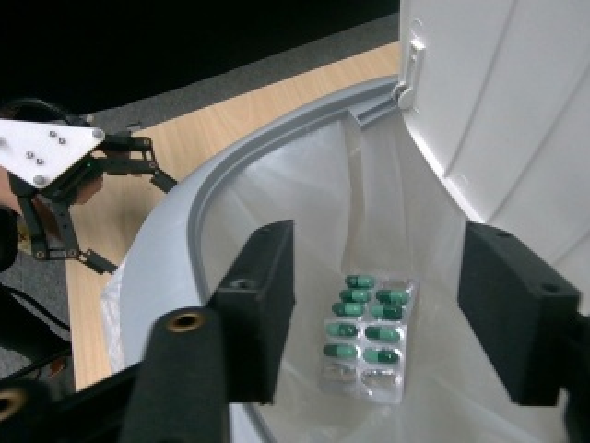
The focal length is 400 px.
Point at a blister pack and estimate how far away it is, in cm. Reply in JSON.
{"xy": [364, 331], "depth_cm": 24.7}
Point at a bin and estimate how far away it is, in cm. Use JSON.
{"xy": [544, 130], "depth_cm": 13.9}
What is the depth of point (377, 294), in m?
0.26
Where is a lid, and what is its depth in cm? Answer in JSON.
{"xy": [563, 96], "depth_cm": 12.6}
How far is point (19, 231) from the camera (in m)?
0.45
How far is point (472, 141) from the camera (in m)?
0.18
